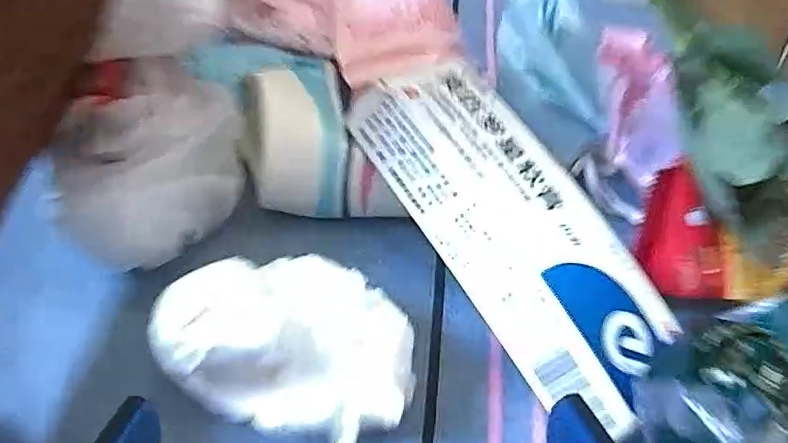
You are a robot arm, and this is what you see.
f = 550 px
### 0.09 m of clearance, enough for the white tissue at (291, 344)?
Yes.

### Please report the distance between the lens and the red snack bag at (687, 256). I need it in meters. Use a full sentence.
The camera is separated from the red snack bag at (687, 256) by 0.155 m.

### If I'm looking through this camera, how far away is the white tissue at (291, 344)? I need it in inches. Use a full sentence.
The range from the camera to the white tissue at (291, 344) is 5.4 in.

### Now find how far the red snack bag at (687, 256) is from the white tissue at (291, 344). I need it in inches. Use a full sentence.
A string stretched from the white tissue at (291, 344) to the red snack bag at (687, 256) would measure 5.1 in.

